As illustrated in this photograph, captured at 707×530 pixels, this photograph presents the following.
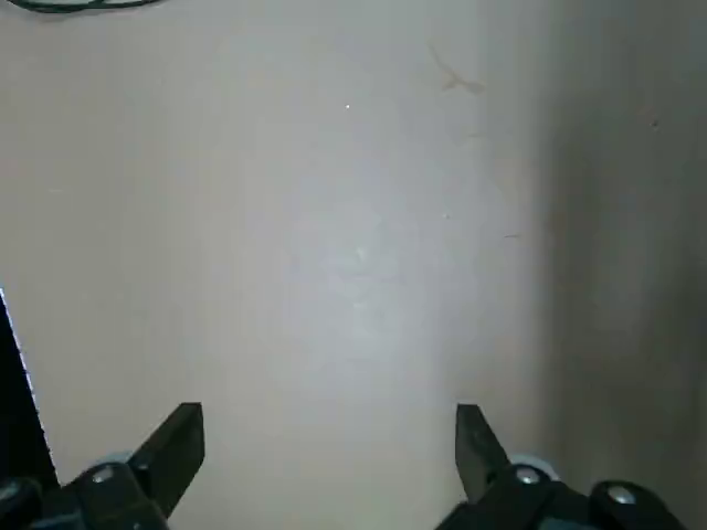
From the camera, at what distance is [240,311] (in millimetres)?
612

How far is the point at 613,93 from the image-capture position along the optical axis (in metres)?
0.443

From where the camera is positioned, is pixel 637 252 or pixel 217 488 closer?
pixel 637 252

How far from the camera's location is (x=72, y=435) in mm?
755

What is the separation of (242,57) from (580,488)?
2.302 ft

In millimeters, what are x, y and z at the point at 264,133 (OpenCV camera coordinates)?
(-114, -173, 537)

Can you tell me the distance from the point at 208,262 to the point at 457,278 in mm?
342

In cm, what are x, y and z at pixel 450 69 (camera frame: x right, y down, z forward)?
(10.5, -22.3, 47.1)

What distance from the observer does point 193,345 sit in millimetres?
645

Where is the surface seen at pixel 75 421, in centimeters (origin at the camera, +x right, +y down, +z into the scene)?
(-49.0, 26.3, 74.4)

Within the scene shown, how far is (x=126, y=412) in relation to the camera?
712 mm

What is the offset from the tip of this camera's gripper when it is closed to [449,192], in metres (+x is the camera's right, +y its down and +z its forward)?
(0.118, -0.143, 0.349)

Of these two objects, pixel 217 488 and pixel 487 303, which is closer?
pixel 487 303

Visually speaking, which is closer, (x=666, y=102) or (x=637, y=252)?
(x=666, y=102)

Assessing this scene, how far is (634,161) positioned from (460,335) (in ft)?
0.901

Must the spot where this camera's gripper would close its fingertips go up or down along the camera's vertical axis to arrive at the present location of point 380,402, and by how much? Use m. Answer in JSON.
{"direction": "down", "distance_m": 0.133}

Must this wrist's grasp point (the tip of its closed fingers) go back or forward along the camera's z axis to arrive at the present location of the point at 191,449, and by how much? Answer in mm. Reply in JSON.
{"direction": "back", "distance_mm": 23}

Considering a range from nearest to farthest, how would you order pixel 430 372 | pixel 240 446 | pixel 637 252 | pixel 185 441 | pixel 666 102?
pixel 185 441 → pixel 666 102 → pixel 637 252 → pixel 430 372 → pixel 240 446

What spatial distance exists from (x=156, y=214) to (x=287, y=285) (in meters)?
0.214

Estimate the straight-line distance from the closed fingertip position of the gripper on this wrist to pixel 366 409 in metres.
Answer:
0.473

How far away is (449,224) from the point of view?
0.514m

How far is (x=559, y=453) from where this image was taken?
557mm

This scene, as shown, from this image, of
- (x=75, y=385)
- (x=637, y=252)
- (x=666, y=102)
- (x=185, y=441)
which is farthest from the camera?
(x=75, y=385)

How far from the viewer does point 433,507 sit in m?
0.623

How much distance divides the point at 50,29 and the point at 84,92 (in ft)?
0.285

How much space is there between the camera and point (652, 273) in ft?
1.567

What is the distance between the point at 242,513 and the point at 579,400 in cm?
55.9
